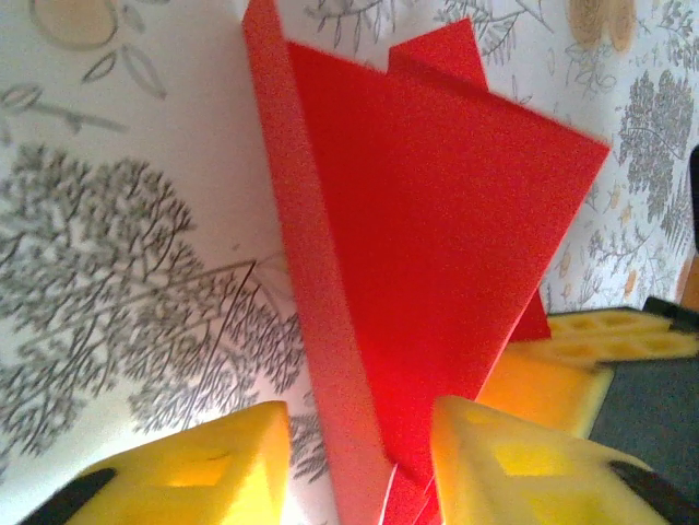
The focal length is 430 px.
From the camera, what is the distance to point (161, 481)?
0.065 m

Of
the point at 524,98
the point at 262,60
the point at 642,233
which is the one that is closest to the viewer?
the point at 262,60

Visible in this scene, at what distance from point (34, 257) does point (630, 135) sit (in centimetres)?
30.5

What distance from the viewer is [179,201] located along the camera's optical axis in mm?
92

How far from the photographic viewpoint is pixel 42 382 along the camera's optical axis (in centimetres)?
8.2

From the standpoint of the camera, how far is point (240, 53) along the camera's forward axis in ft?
0.310

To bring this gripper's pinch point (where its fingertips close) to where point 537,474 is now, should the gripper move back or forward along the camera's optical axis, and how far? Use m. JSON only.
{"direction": "back", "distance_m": 0.021}

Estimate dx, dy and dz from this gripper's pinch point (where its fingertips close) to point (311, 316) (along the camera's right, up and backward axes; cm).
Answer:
(-1.3, 2.0, -2.1)

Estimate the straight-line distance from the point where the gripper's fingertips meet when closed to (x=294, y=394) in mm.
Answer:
37

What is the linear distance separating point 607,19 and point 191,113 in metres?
0.217

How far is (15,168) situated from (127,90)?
24 millimetres

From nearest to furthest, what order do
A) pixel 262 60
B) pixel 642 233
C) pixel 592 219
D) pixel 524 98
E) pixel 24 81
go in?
pixel 24 81 < pixel 262 60 < pixel 524 98 < pixel 592 219 < pixel 642 233

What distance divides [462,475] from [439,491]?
0.89 inches

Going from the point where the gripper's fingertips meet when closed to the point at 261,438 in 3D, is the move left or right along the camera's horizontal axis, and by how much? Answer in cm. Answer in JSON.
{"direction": "left", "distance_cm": 1.8}

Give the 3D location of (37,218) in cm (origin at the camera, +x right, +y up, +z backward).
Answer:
(-5.7, 0.8, -7.6)

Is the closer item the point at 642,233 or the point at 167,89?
the point at 167,89

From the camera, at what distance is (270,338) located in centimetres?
11.5

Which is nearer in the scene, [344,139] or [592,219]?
[344,139]

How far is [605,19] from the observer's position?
0.679ft

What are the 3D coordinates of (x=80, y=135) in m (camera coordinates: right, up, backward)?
(-0.051, 0.024, -0.078)

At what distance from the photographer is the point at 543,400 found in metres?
0.114

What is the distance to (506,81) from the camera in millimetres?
162

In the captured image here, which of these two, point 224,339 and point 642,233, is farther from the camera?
point 642,233

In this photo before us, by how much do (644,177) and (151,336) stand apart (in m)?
0.328

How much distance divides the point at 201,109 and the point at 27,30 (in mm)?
31

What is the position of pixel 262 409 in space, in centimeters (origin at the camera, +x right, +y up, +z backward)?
(-1.8, -2.9, -8.4)

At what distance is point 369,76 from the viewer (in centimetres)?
10.6
